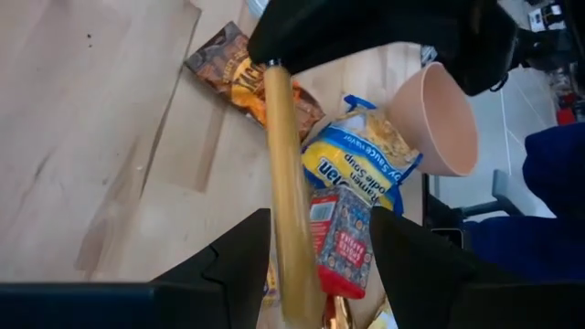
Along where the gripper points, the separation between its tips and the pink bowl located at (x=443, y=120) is 12.9 inches.
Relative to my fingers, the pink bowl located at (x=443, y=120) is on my right.
